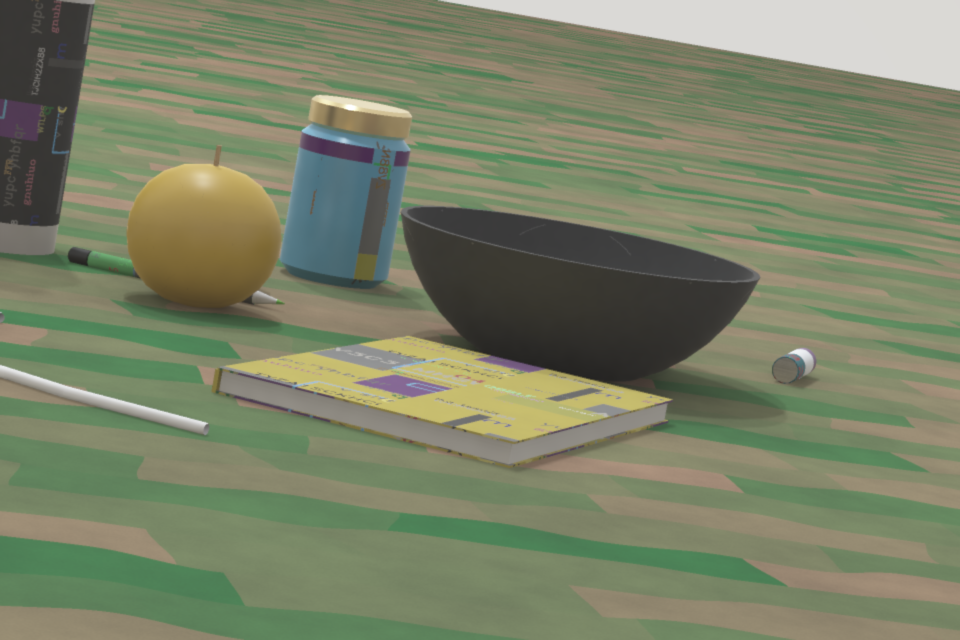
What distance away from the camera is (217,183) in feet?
4.746

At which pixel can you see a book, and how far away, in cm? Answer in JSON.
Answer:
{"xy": [445, 399], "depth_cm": 127.2}

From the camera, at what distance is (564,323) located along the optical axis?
1.430 metres

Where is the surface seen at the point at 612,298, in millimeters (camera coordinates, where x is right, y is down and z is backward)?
(62, -10, -1419)

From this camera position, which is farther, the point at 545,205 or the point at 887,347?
the point at 545,205

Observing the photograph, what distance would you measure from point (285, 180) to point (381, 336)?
655mm

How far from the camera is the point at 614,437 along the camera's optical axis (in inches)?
51.86

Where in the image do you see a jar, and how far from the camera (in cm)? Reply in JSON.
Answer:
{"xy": [347, 193], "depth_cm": 162.4}

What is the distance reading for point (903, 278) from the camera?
87.74 inches

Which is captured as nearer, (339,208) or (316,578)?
(316,578)

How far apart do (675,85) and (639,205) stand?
199.5 cm

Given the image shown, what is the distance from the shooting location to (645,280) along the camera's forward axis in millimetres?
1418

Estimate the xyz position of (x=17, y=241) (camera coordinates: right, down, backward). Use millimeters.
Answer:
(-234, -40, -1539)

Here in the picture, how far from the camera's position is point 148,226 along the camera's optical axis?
4.737 feet

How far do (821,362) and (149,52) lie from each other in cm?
157.1

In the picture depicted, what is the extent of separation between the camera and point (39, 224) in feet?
5.073

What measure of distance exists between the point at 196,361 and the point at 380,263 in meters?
0.334

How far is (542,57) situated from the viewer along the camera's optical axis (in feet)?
14.793

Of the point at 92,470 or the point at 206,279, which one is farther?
the point at 206,279
